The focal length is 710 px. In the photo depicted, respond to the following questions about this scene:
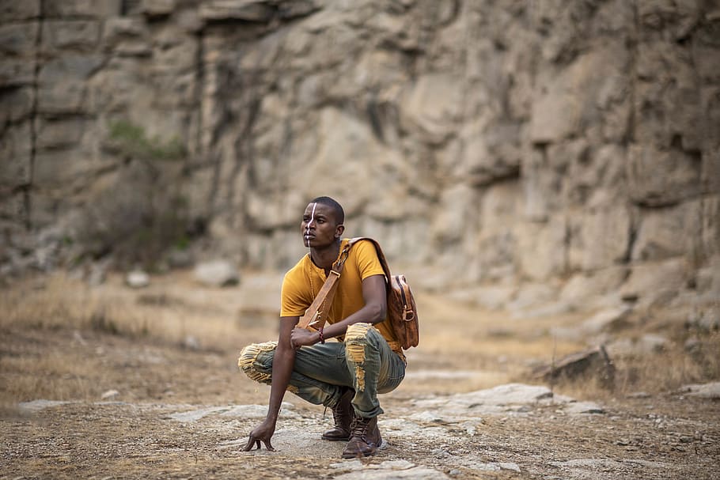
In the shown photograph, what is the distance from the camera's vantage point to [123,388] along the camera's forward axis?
691cm

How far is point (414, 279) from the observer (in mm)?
19422

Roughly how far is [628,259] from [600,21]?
5.28 m

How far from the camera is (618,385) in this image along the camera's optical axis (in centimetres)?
709

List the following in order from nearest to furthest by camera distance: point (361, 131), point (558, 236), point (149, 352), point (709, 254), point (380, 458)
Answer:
1. point (380, 458)
2. point (149, 352)
3. point (709, 254)
4. point (558, 236)
5. point (361, 131)

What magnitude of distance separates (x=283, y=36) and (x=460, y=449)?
799 inches

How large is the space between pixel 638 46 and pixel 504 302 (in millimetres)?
6193

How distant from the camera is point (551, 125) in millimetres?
16703

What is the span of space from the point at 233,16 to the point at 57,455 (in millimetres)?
21239

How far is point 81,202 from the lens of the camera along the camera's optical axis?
24.5 metres

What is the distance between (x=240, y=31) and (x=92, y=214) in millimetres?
7883

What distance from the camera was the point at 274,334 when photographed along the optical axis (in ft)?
41.9

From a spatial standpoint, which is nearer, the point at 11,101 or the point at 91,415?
the point at 91,415

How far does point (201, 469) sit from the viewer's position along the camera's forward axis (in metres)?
3.57

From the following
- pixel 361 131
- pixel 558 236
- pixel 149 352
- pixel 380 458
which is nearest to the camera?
pixel 380 458

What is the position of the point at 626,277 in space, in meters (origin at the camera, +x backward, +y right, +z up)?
(-14.73, 5.49, -0.78)

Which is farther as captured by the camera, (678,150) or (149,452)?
(678,150)

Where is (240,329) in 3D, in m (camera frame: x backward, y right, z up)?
(-13.53, -2.26, -1.69)

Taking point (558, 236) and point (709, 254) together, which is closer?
point (709, 254)

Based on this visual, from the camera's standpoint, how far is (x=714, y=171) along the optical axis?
13.1 m

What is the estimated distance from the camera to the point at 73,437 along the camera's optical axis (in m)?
4.58

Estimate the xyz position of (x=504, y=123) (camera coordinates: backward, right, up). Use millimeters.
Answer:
(-18422, 3725, 3001)

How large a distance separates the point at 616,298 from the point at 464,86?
815 cm
